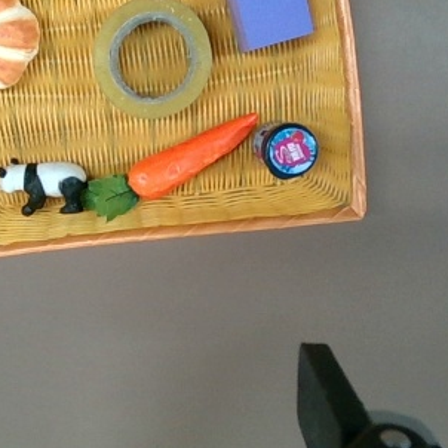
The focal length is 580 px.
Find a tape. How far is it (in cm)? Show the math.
Position in the image: (149, 9)
Edges: (94, 57), (211, 57)
Size in the image = 211 - 94 = 117 px
Real size ~ 10.8 cm
Depth = focal length * real size / size in the image = 580 * 10.8 / 117 = 53.5 cm
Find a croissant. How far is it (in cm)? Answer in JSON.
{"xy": [6, 27], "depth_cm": 52.5}
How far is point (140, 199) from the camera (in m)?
0.579
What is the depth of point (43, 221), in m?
0.570
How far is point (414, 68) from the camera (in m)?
0.583
